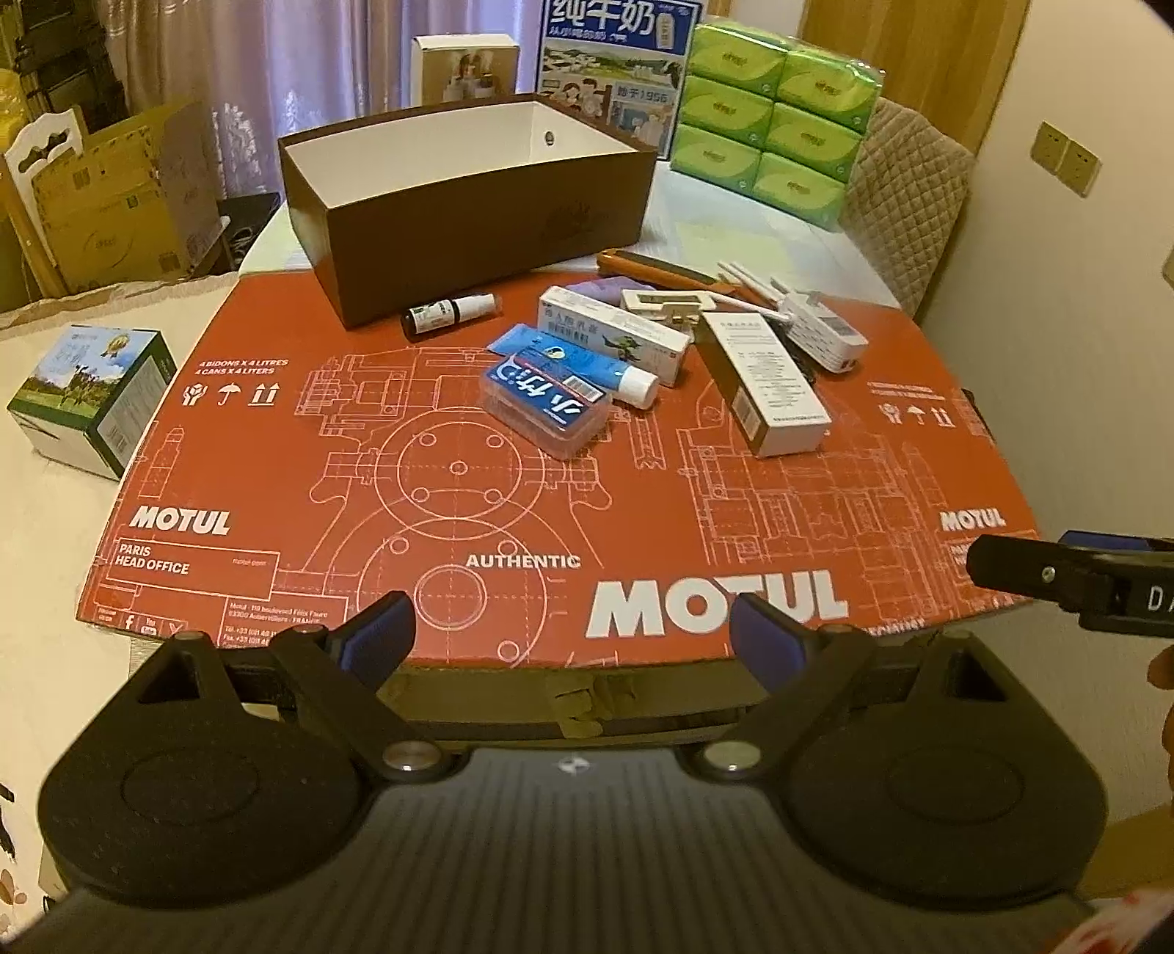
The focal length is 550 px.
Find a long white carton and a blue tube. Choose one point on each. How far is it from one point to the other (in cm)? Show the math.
Long white carton: at (572, 316), depth: about 43.4 cm
Blue tube: at (633, 385), depth: about 40.1 cm
Offset in the image plane: about 7.7 cm
Depth offset = 43.4 - 40.1 = 3.3 cm
Total distance = sqrt(offset in the image plane^2 + depth offset^2) = sqrt(7.7^2 + 3.3^2) = 8.4 cm
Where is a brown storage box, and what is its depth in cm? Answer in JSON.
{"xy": [409, 207], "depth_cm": 39.0}
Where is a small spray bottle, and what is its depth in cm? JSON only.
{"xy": [450, 312], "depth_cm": 44.4}
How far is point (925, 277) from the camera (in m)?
0.951
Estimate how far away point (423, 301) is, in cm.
47.3
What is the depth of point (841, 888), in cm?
3.6
